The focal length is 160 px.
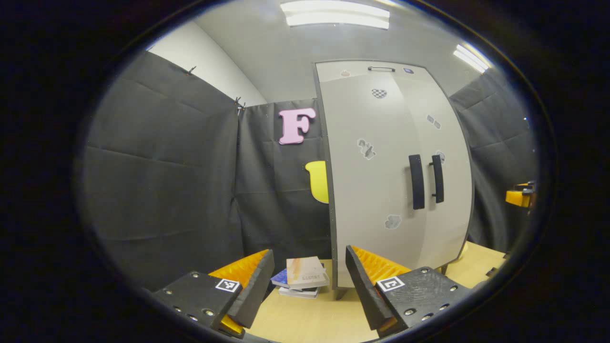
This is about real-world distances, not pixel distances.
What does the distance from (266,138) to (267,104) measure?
0.395 meters

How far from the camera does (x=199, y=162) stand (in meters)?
0.761

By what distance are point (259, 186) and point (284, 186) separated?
0.179 metres

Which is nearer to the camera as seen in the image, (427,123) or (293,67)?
(427,123)

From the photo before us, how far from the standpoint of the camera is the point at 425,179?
1.134ft

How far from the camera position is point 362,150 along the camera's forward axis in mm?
418

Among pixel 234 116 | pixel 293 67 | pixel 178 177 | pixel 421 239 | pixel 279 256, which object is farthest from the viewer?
pixel 293 67

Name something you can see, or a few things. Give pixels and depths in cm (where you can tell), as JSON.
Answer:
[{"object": "tall pale grey shoe cabinet", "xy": [371, 190], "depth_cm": 39.9}, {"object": "table", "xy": [305, 319]}]

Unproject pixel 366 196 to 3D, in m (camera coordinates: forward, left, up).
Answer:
(0.403, -0.172, -0.077)

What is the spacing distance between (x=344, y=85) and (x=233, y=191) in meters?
0.976

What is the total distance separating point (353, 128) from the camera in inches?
17.04

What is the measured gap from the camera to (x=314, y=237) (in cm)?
94.2

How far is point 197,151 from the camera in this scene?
2.465 feet

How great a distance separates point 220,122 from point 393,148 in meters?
1.147

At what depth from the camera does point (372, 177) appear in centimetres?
40.1

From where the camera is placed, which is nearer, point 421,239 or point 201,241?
point 421,239

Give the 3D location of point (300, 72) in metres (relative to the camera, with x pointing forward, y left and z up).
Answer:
(2.079, 0.086, 1.972)

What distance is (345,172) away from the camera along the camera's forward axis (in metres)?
0.432
